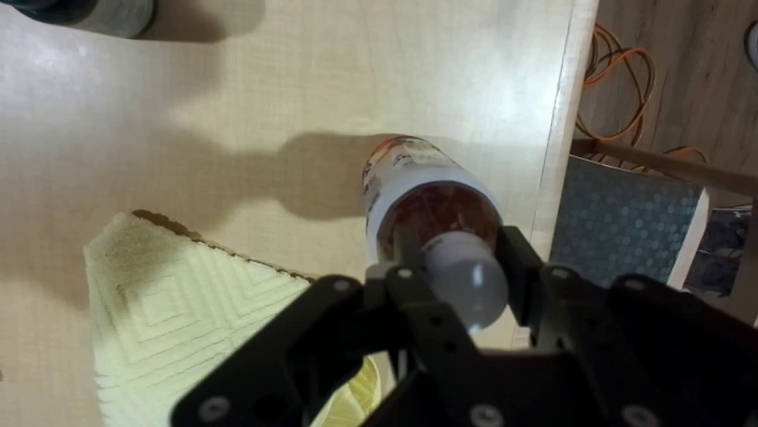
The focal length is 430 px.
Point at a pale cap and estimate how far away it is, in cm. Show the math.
Location: (468, 279)
Edges: (438, 235), (495, 321)
Size in the image = √((495 - 438)² + (321 - 235)²) = 103 px
True size ≈ 3.7 cm
Distance = focal length × true size / size in the image = 430 × 3.7 / 103 = 15.4 cm
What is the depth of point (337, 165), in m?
0.34
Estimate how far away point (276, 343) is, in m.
0.10
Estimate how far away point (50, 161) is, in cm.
32.9
